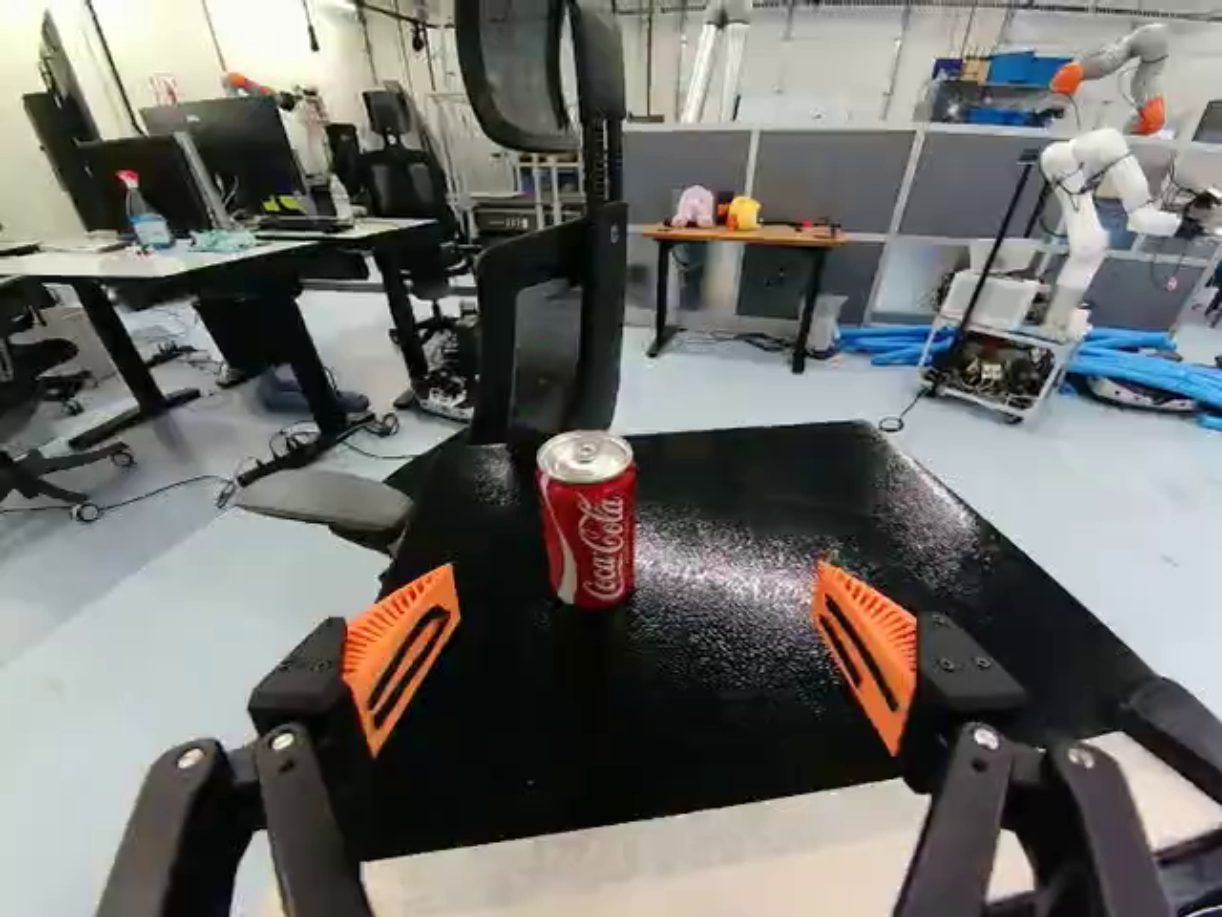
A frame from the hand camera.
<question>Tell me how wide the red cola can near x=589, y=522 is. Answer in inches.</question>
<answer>2 in</answer>
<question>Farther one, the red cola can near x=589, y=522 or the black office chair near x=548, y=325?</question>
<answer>The black office chair</answer>
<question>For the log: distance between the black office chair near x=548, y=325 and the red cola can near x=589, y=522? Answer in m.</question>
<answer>0.40 m</answer>
